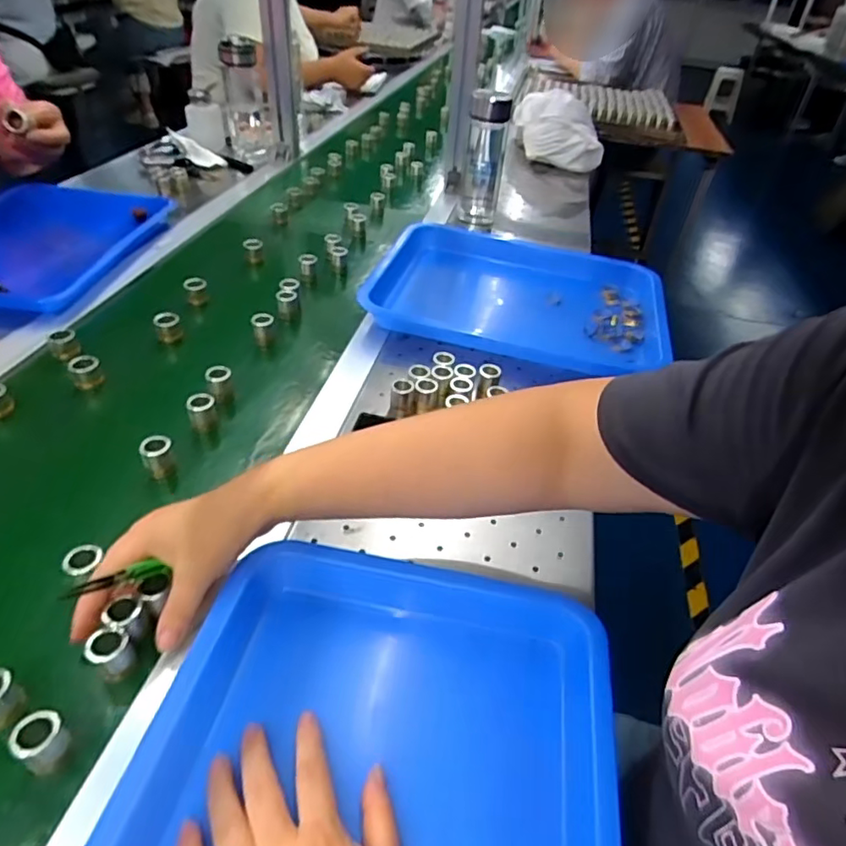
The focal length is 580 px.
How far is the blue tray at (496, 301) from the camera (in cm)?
79.0
